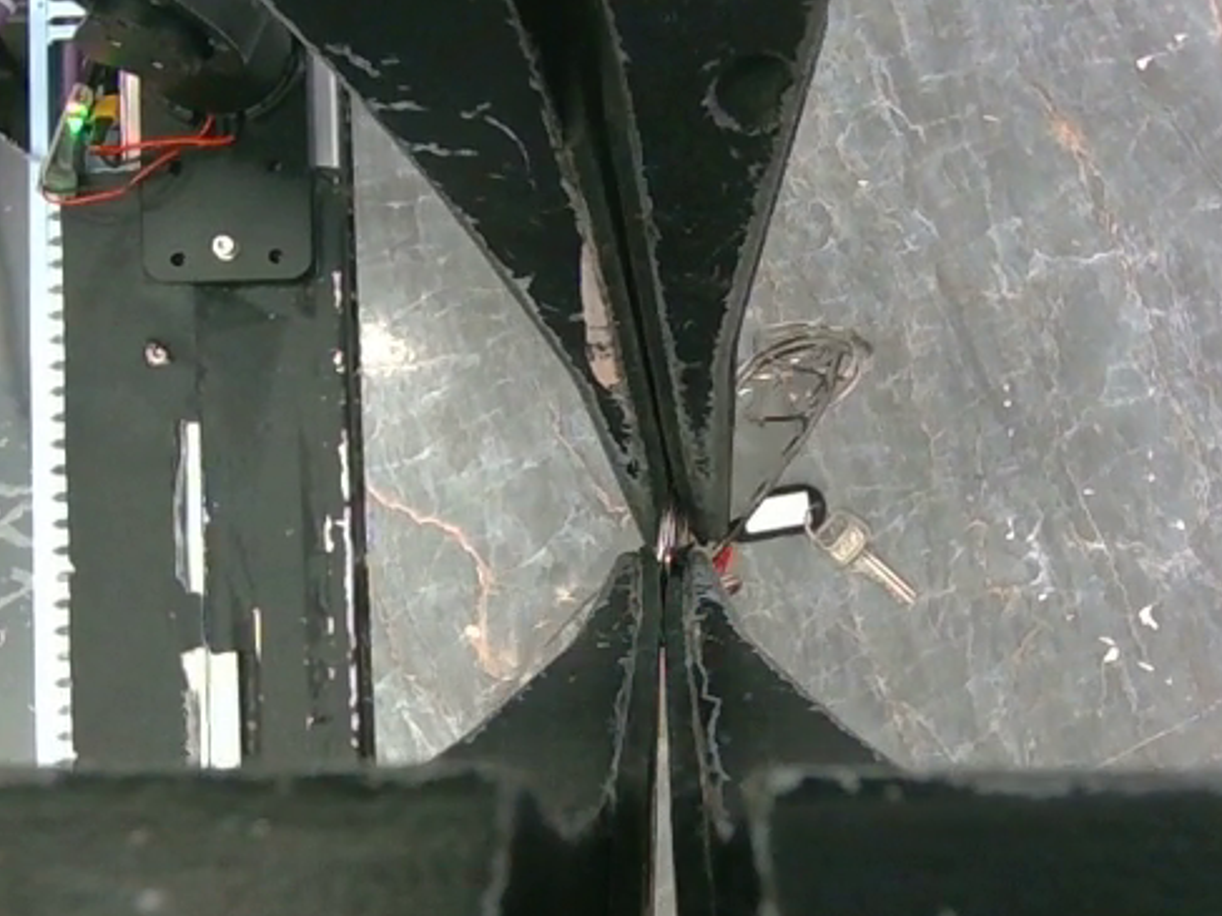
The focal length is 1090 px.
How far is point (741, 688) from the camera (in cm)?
9.4
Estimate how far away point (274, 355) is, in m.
0.461
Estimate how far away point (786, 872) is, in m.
0.033
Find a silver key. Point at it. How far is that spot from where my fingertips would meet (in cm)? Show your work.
Where the fingertips would meet: pixel (665, 572), depth ≈ 15.0 cm
Silver key: pixel (841, 533), depth ≈ 48.5 cm
Ahead = object depth - fingertip depth = 48.5 - 15.0 = 33.5 cm
Right of the fingertips ≈ 7.5 cm
Down from the fingertips ≈ 2.0 cm
Distance = sqrt(ahead^2 + right^2 + down^2) = sqrt(33.5^2 + 7.5^2 + 2.0^2) = 34.4 cm
